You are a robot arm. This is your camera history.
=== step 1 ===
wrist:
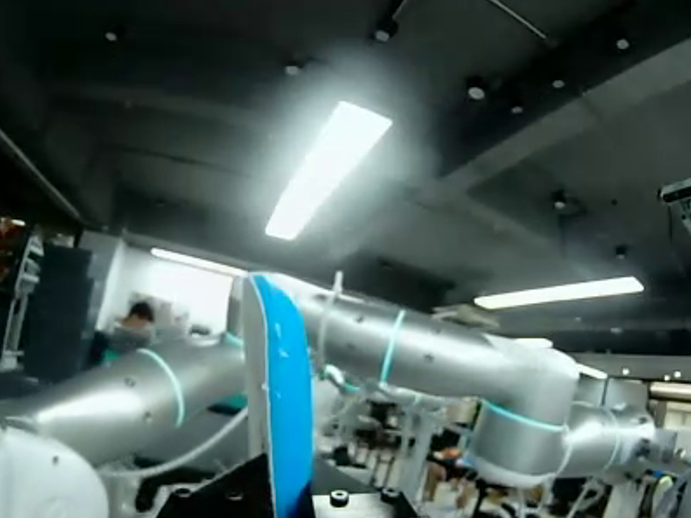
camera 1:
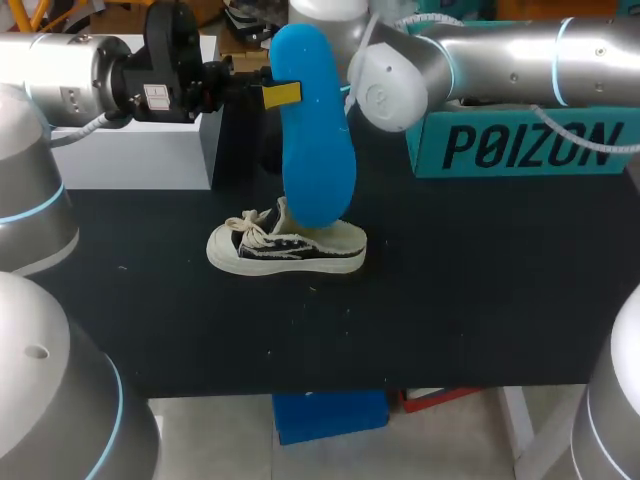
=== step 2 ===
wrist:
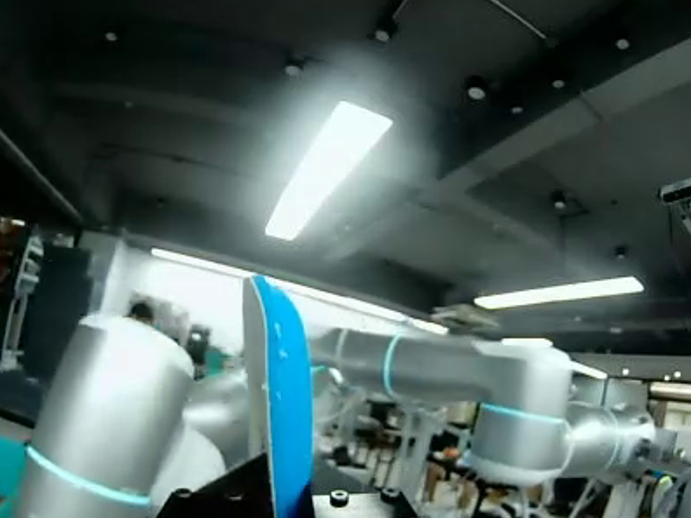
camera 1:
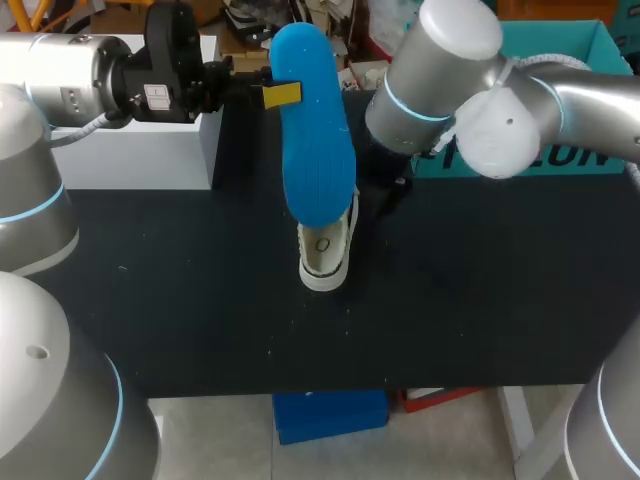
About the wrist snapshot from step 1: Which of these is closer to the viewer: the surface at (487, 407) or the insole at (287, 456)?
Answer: insole at (287, 456)
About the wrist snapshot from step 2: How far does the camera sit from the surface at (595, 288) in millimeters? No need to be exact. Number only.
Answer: 3107
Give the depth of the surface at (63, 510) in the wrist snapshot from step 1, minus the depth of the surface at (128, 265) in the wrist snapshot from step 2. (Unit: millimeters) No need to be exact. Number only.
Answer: -4049
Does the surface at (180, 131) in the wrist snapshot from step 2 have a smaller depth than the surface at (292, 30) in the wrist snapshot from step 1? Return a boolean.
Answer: False
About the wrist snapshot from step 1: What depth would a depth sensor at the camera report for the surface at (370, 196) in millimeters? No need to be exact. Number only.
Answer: 3399
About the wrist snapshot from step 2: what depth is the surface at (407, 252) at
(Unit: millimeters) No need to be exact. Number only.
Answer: 4393
